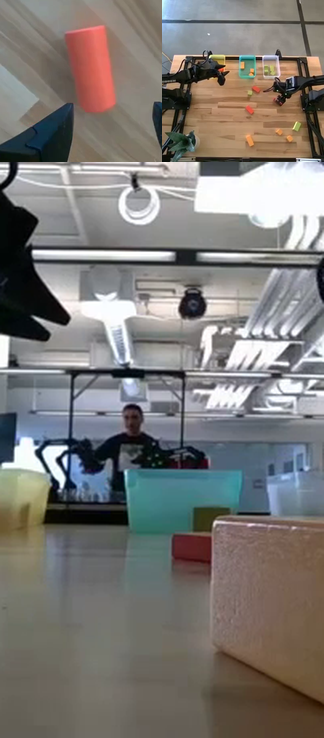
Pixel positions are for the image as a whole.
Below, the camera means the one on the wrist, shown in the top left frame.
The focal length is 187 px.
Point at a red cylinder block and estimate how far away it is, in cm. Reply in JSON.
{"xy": [89, 69], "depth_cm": 13.6}
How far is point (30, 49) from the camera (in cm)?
15.7
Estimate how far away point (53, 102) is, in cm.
17.0
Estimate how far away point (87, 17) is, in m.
0.147
